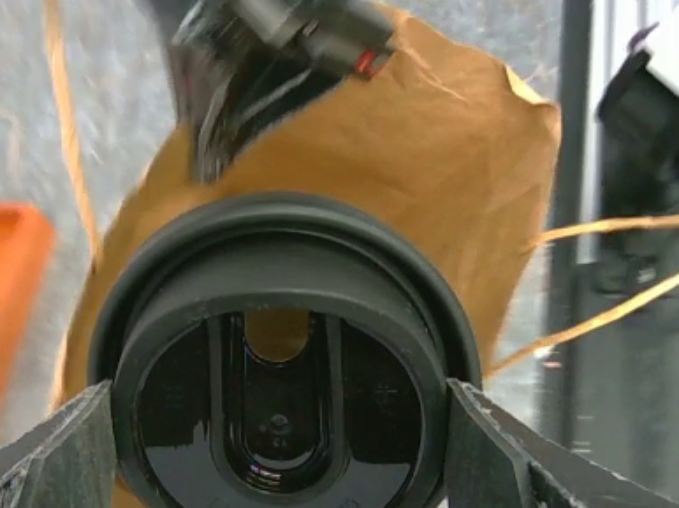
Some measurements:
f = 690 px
Which is at less depth: the surface at (528, 482) or the surface at (41, 137)? Tell me briefly.
=> The surface at (528, 482) is closest.
What depth would a depth sensor at the camera report for the surface at (111, 313) in centimetres? Tell me briefly.
=> It's about 14.5 centimetres away.
From where the camera sits, does the surface at (234, 208) lie nearer than the surface at (48, 53)?
=> Yes.
Is it the surface at (280, 375) or the surface at (203, 67) that's farther from the camera? Tell me briefly.
=> I'd go with the surface at (203, 67).
Say how far the surface at (280, 375) is from the surface at (203, 67). Use centimetres. Tell me briefly.
=> They're about 12.6 centimetres apart.
